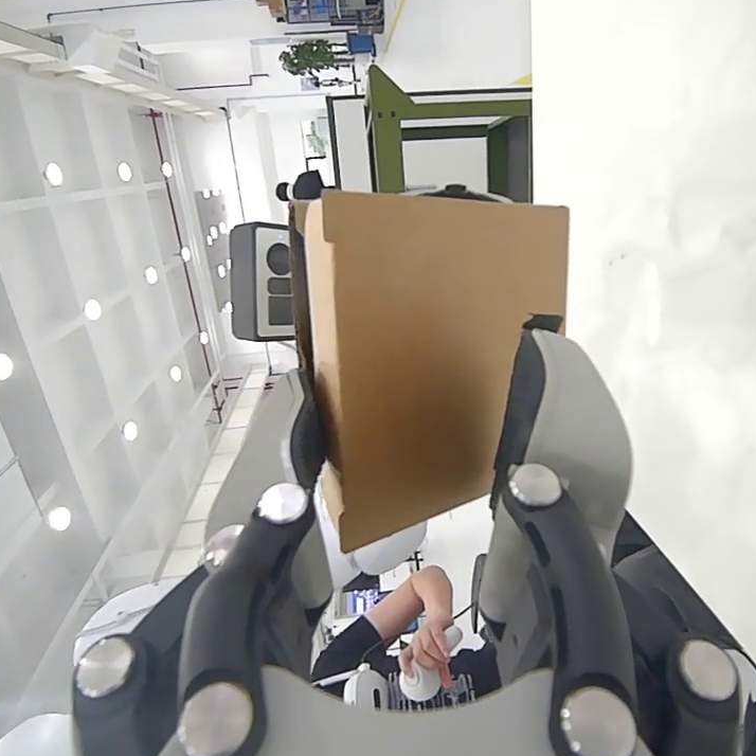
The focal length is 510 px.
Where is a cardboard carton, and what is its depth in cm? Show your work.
Pixel: (416, 295)
Endpoints: (418, 521), (430, 198)
Size in the image = √((430 - 418)² + (521 - 198)²) = 323 px
True size ≈ 8.3 cm
Distance = focal length × true size / size in the image = 510 × 8.3 / 323 = 13.1 cm
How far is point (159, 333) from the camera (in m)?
5.975
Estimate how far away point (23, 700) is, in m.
3.692
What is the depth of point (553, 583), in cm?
7.4
